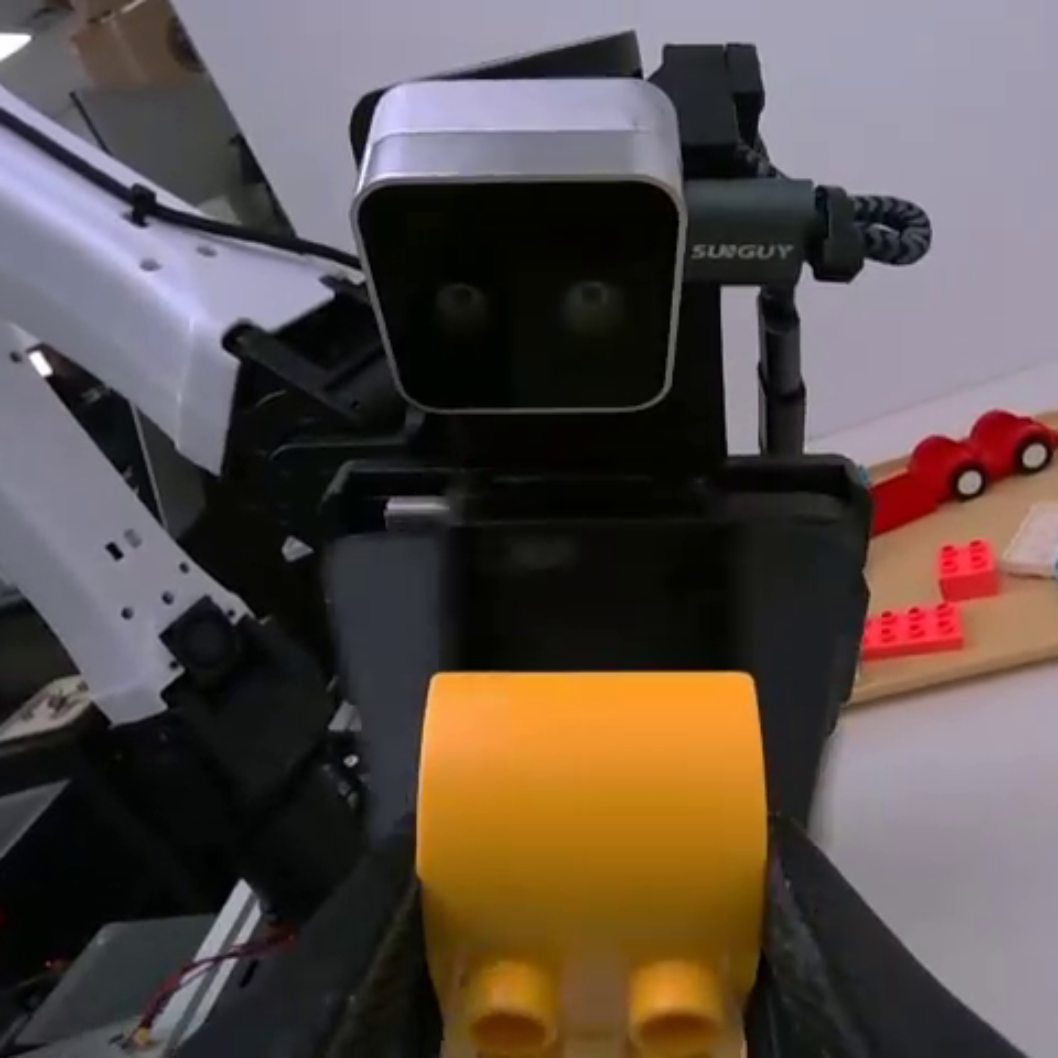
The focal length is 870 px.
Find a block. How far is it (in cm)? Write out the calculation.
Position in the image: (966, 563)
Endpoints: (963, 544), (972, 598)
Size in pixels = sqrt((972 - 963)**2 + (598 - 544)**2) = 55 px
Physical size ~ 3.4 cm
Distance from the camera = focal length * physical size / size in pixels = 870 * 3.4 / 55 = 53.8 cm
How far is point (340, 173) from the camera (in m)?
0.735
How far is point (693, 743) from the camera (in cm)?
8.3
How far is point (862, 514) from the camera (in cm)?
15.3
